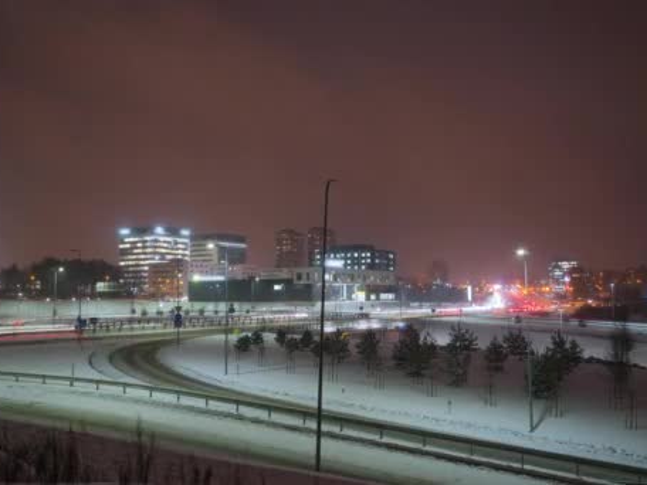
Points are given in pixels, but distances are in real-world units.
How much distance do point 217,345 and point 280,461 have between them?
38.4 m

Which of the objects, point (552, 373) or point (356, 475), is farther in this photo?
point (552, 373)

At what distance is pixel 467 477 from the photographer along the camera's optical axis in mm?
17495

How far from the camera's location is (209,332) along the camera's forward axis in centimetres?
7121

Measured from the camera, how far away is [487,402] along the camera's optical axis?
100 feet

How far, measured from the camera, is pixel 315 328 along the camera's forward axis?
252 ft

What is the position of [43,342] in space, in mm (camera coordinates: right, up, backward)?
(-25673, -9193, -55470)

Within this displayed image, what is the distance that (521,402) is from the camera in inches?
1202

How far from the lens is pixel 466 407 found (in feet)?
95.9

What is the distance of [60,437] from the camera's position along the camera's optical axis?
1853 centimetres

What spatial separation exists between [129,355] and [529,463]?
3522 cm

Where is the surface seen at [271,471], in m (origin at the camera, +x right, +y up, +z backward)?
(-1.41, -6.23, -16.47)

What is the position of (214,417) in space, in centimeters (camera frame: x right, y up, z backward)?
(-447, -723, -2500)

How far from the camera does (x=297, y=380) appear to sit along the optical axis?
38.2m

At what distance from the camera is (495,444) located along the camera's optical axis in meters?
19.8

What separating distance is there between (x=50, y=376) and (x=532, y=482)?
86.7 feet

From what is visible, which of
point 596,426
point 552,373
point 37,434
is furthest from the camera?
point 552,373

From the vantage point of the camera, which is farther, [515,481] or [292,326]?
[292,326]

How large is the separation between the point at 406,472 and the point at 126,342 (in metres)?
44.4

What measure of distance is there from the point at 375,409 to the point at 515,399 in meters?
7.78

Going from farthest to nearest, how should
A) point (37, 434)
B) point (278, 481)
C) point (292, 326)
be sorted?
point (292, 326) → point (37, 434) → point (278, 481)

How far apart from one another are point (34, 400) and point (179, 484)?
1873cm

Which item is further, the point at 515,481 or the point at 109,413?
the point at 109,413
